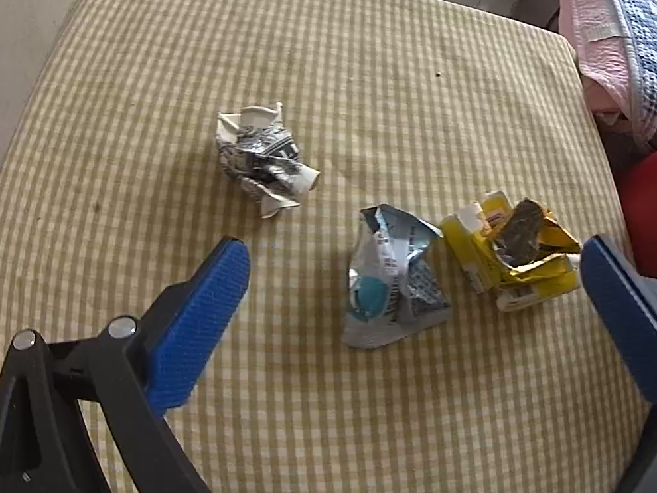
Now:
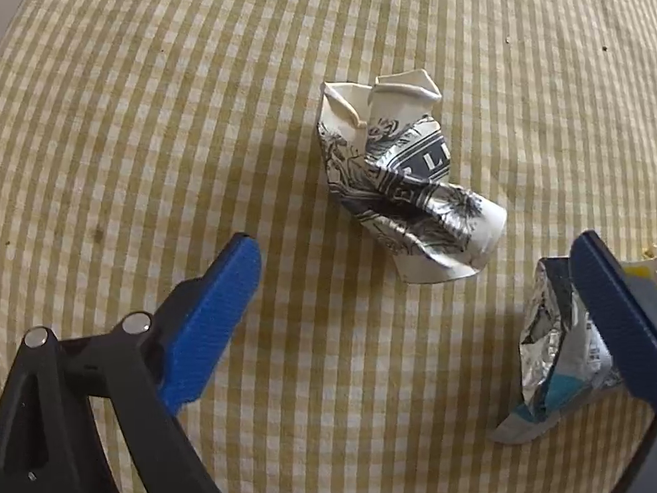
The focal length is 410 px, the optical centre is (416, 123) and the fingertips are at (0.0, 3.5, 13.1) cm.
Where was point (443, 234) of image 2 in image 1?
[282, 187]
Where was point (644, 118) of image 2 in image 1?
[474, 121]
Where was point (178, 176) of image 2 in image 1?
[143, 172]
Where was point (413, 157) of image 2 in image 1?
[274, 152]
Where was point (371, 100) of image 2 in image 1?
[240, 117]
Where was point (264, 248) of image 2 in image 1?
[190, 210]
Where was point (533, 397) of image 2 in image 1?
[353, 297]
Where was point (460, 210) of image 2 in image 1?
[288, 171]
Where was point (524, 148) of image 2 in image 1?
[358, 147]
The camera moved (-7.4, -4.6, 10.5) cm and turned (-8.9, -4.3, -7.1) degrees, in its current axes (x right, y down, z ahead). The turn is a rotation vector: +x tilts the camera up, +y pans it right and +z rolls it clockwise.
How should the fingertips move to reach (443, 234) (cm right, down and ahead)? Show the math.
In image 1: (282, 187)
Lens distortion: too large to triangulate
Depth ≈ 13.4 cm
Right of the camera = (x - centre x) × depth / focal length = (443 - 416) × 13.4 / 410 = 0.9 cm
Down from the camera = (y - centre y) × depth / focal length = (234 - 123) × 13.4 / 410 = 3.6 cm
From the fingertips = (right, down, depth) - fingertips = (0.9, 3.6, 13.4) - (0.0, 3.5, 13.1) = (0.9, 0.1, 0.3) cm
Would the fingertips close on that exact spot? yes
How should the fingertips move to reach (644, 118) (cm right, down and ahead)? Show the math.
In image 1: (474, 121)
Lens distortion: too large to triangulate
Depth ≈ 24.9 cm
Right of the camera ≈ 15.5 cm
Down from the camera ≈ -0.4 cm
From the fingertips = (right, down, depth) - fingertips = (15.5, -0.4, 24.9) - (0.0, 3.5, 13.1) = (15.5, -3.9, 11.8) cm
Would the fingertips close on that exact spot? no
